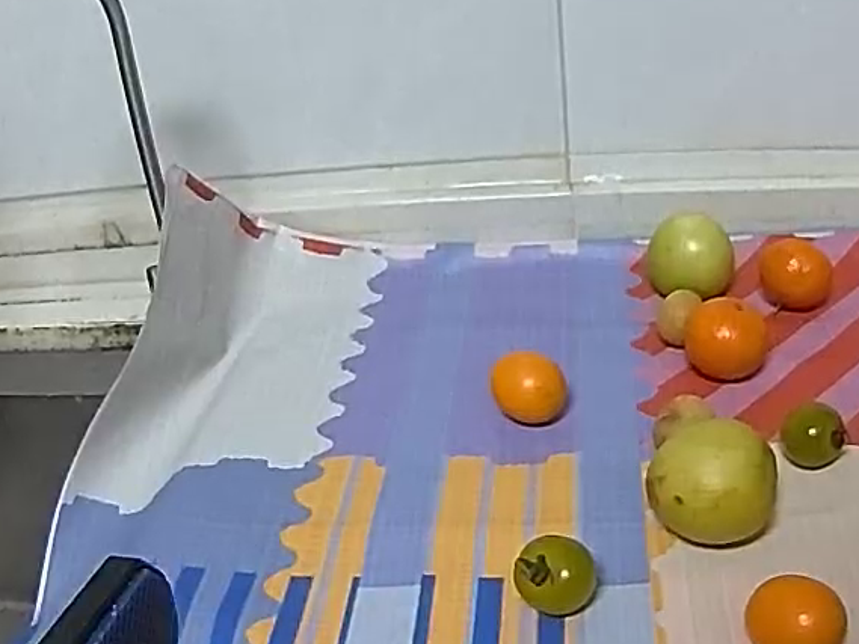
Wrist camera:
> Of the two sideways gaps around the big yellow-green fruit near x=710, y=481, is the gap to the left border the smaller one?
no
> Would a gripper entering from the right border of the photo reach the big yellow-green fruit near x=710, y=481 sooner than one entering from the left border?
yes
